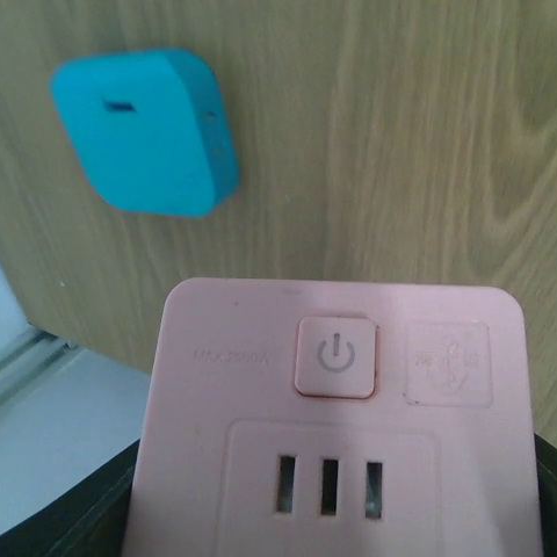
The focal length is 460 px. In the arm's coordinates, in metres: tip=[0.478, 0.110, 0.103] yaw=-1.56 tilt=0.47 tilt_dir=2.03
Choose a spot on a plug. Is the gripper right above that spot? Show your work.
Plug: at (332, 441)
Where the gripper would land: (436, 245)
Error right in the image ~ 0.007 m, after correcting for the viewing angle (in raw pixels, the point is left of the landing spot)
Error up in the image ~ 0.029 m, after correcting for the viewing angle (in raw pixels, the point is below the landing spot)
Image right, in the arm's axes = (cos(yaw), sin(yaw)) = (cos(-1.56), sin(-1.56)) = (0.011, -1.000)
Image up, in the arm's axes = (-sin(yaw), cos(yaw)) = (1.000, 0.011)
Move = error right * image right + error up * image up = 0.007 * (0.011, -1.000) + 0.029 * (1.000, 0.011) = (0.029, -0.007) m
New position = tip + move = (0.478, 0.110) + (0.029, -0.007) = (0.507, 0.103) m
Distance to move = sqrt(0.029**2 + (-0.007)**2) = 0.030 m
Lined up (within 0.02 m)? 0.030 >= 0.02, so no
